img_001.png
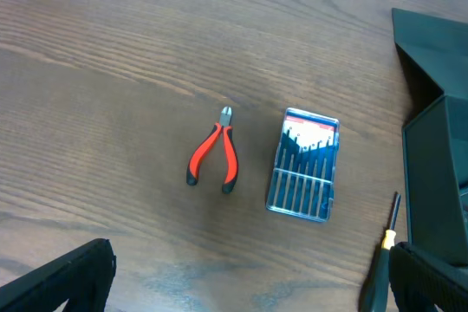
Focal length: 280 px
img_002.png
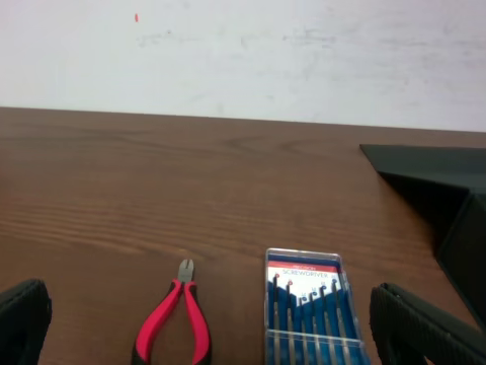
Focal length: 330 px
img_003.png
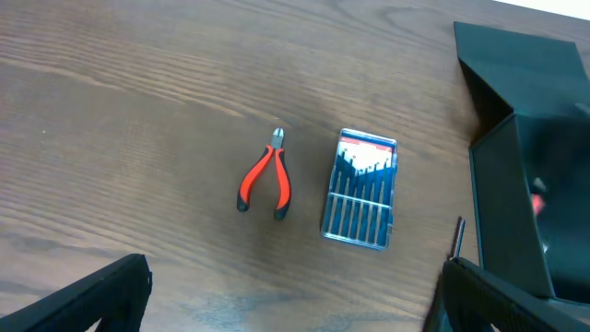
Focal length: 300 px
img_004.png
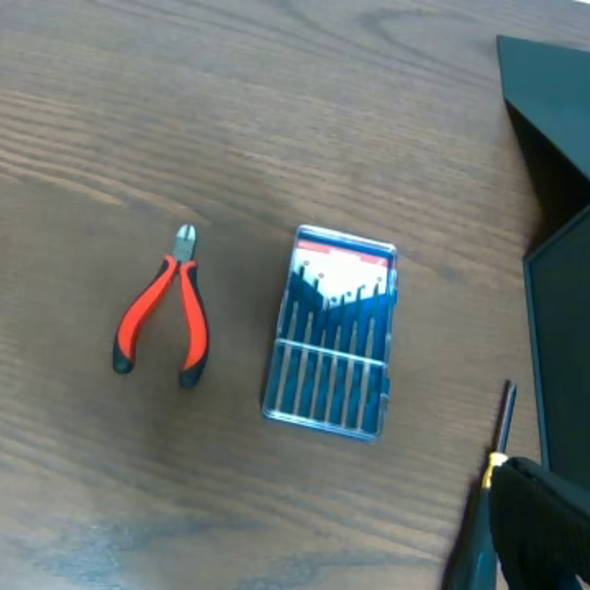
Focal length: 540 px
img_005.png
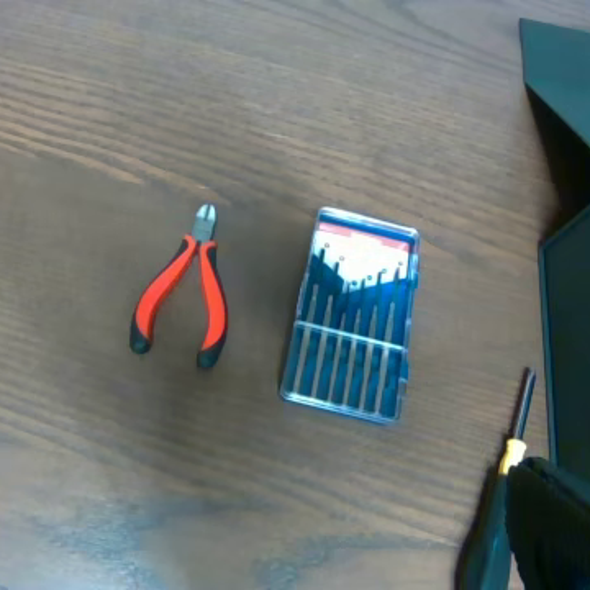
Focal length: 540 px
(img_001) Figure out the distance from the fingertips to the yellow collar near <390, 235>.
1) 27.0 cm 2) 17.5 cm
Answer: 1)
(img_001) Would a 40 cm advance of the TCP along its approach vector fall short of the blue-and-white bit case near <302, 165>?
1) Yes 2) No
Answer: 2)
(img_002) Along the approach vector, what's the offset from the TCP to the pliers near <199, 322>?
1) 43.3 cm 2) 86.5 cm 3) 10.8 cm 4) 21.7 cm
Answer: 3)
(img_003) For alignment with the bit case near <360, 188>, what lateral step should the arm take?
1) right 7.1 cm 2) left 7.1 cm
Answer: 1)
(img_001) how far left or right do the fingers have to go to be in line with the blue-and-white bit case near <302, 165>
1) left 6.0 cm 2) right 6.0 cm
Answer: 2)
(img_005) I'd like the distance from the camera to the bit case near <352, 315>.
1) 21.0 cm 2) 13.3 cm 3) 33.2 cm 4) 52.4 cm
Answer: 3)
